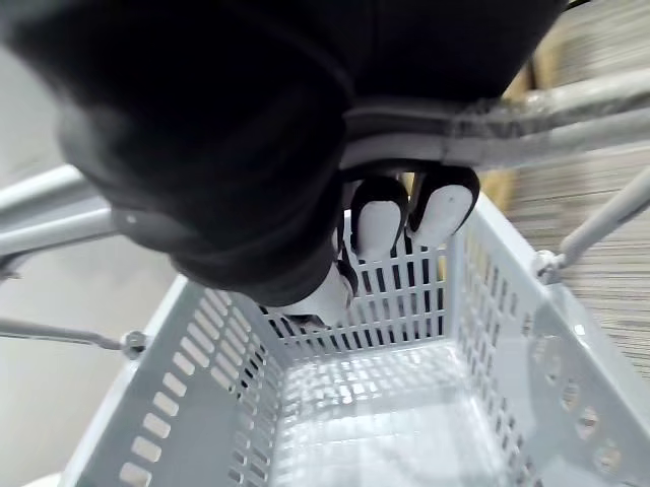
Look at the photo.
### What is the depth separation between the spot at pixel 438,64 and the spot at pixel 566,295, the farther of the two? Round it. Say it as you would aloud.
four inches

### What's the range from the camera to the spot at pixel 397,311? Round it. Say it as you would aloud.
fourteen inches

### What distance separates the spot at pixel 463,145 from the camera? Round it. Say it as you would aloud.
three inches

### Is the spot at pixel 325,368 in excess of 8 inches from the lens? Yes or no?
yes

